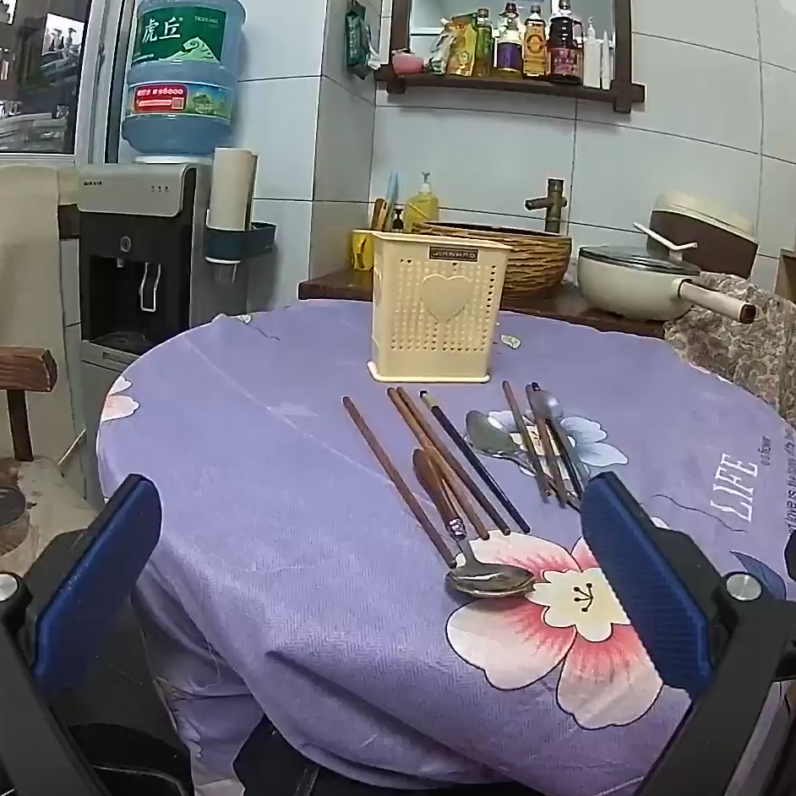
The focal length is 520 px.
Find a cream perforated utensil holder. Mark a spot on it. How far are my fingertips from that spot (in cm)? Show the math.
Where the fingertips would meet: pixel (367, 461), depth: about 13.1 cm
Cream perforated utensil holder: pixel (436, 288), depth: about 54.4 cm
Ahead = object depth - fingertip depth = 54.4 - 13.1 = 41.3 cm
Right of the fingertips: about 7.1 cm
Down from the fingertips: about -7.4 cm
Straight-line distance = sqrt(ahead^2 + right^2 + down^2) = sqrt(41.3^2 + 7.1^2 + (-7.4)^2) = 42.6 cm
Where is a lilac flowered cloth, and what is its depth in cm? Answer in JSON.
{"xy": [295, 597], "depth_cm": 23.8}
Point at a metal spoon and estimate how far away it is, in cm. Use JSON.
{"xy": [474, 578], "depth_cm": 25.1}
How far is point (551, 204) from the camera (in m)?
1.299
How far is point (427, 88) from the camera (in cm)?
143.3
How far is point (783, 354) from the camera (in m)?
0.847
